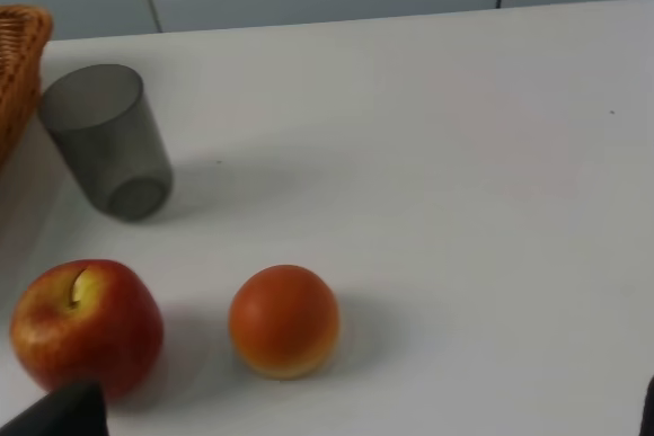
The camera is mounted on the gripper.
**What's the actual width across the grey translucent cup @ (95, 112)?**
The grey translucent cup @ (95, 112): about 6.4 centimetres.

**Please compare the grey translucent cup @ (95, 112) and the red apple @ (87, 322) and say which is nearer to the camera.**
Pretty sure it's the red apple.

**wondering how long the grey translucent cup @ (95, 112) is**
11.2 centimetres or so.

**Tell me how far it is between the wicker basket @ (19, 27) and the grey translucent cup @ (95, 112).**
About 16.3 centimetres apart.

